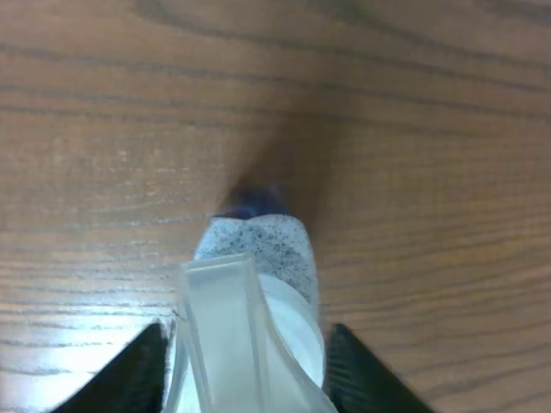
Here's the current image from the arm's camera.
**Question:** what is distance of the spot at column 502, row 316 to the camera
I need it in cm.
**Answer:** 24.4

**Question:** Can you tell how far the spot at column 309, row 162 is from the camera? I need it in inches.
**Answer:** 9.0

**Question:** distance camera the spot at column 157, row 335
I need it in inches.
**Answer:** 3.2

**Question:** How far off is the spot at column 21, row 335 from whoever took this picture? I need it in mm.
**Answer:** 223

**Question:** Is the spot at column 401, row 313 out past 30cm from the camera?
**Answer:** No.

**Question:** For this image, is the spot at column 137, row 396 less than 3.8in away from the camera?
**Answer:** Yes.

